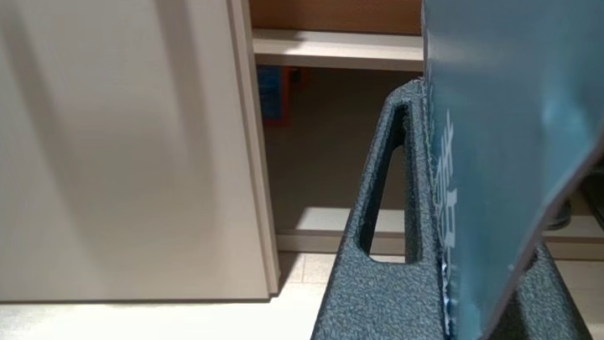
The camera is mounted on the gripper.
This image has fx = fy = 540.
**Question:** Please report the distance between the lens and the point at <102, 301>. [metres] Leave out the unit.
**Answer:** 0.962

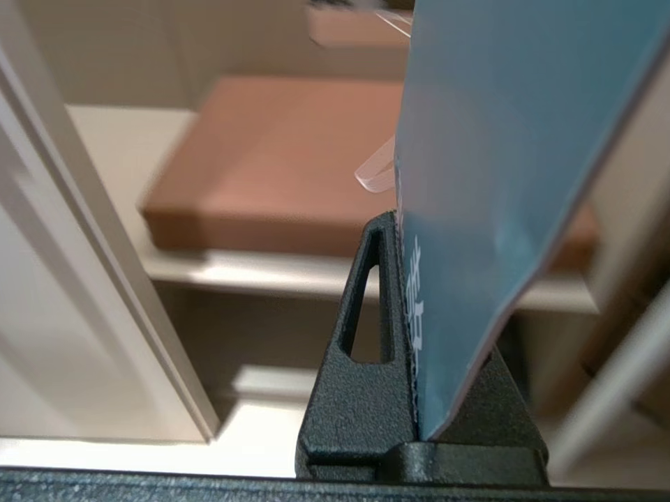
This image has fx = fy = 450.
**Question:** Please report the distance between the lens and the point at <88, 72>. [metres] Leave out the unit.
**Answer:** 1.042

